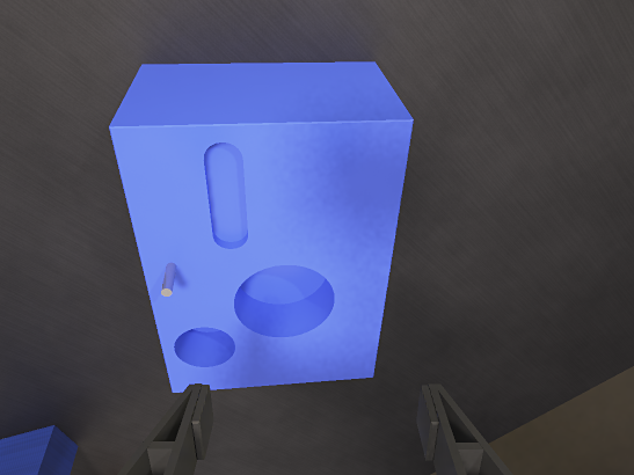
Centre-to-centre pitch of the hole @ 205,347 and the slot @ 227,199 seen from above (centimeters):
8.8 cm
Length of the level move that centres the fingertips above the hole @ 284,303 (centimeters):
3.3 cm
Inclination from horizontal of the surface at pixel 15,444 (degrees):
90°
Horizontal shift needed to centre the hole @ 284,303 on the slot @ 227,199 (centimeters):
6.3 cm
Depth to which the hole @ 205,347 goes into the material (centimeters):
2.3 cm
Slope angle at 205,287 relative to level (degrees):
0°
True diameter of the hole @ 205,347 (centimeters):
3.0 cm
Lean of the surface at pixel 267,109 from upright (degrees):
0°
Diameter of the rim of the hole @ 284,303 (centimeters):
4.7 cm
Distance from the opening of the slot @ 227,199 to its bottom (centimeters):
0.5 cm
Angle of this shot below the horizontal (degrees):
52°
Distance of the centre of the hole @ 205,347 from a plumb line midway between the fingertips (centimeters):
7.5 cm
